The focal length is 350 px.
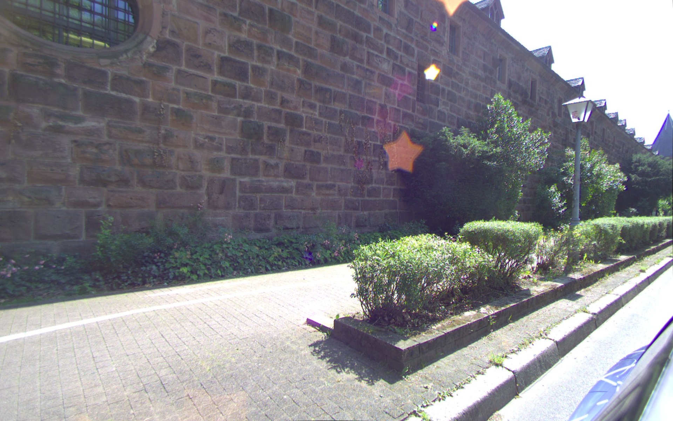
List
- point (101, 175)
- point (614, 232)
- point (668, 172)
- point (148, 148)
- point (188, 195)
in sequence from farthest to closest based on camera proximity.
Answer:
point (668, 172) > point (614, 232) > point (188, 195) > point (148, 148) > point (101, 175)

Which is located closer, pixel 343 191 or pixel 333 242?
pixel 333 242

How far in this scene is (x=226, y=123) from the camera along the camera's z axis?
289 inches

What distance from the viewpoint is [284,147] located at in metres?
8.33

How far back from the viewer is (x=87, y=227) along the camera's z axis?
19.1 feet

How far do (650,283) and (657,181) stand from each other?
35360 mm

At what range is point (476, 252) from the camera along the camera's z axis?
514cm

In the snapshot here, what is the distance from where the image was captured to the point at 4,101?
513 cm

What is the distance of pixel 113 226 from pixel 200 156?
2.01 meters

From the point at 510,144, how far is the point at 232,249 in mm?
10461

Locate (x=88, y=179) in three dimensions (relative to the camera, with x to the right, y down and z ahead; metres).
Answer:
(-4.06, -0.43, 5.81)

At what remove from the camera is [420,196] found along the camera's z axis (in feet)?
36.9

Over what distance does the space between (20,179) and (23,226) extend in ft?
2.28

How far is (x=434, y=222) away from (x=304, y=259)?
6.55m

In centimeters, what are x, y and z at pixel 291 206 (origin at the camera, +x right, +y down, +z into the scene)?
(-100, -1, 851)

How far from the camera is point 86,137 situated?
5.79 metres

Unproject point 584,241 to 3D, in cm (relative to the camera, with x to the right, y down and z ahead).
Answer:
(512, 68, 706)

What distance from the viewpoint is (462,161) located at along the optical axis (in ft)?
36.5

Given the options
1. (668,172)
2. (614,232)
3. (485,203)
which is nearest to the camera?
(614,232)

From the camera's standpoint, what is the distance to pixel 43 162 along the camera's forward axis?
5.44m

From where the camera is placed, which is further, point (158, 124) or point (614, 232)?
point (614, 232)

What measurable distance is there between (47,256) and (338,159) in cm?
647

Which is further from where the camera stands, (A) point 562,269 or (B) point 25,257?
(A) point 562,269
